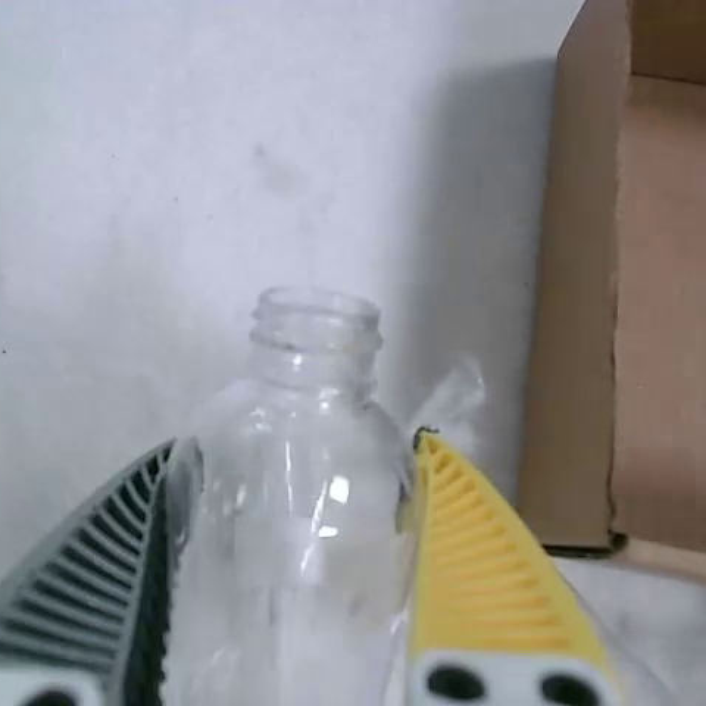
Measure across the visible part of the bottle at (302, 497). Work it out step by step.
Physical span: about 4.1 cm
Endpoints: (168, 496), (409, 499)
Apparent span = sqrt((409 - 168)^2 + (499 - 496)^2) = 241 px
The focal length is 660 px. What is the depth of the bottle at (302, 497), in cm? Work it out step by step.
Depth = focal length * physical span / apparent span = 660 * 4.1 / 241 = 11.2 cm
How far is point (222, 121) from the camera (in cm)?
23.6
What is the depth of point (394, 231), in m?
0.22
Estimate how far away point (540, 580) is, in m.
0.09
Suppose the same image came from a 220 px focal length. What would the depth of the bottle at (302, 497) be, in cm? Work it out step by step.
Depth = focal length * physical span / apparent span = 220 * 4.1 / 241 = 3.7 cm
